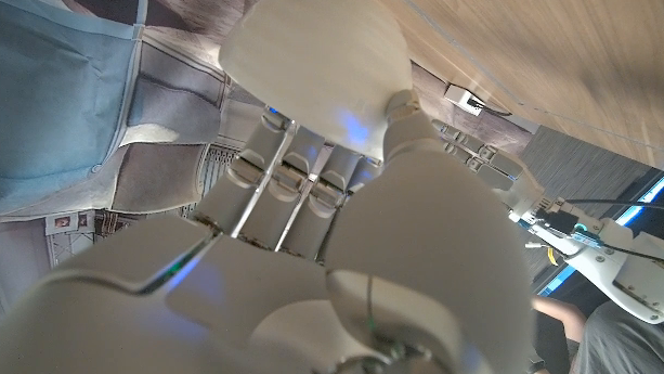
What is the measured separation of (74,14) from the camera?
0.339 m

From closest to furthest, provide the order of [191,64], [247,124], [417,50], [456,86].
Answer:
[191,64]
[247,124]
[417,50]
[456,86]

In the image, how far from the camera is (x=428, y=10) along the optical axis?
14.89 inches

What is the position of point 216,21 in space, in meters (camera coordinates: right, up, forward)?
(-0.235, 0.308, 0.487)

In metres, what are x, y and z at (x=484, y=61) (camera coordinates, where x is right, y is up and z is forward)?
(0.289, 0.220, 0.471)

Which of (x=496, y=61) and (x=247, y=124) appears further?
(x=247, y=124)

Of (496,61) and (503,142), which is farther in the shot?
(503,142)

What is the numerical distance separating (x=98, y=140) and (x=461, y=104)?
99.7cm

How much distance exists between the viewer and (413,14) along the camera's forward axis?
426 mm

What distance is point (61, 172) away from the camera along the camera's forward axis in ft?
1.414

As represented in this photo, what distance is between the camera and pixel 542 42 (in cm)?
30.6

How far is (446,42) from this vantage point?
0.482 meters

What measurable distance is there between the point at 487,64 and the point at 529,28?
0.211m

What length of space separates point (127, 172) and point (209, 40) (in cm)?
32.6

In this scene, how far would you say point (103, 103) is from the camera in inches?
16.54

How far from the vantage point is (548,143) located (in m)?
1.459

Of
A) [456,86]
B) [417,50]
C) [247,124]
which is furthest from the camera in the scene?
[456,86]

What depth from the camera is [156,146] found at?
1.765 ft

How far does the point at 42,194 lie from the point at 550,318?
6.654ft

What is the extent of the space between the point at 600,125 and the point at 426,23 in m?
0.393

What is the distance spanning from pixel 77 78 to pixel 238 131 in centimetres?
27.2

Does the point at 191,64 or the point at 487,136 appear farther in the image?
the point at 487,136

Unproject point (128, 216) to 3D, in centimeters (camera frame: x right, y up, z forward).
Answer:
(-47.7, -6.4, 54.7)
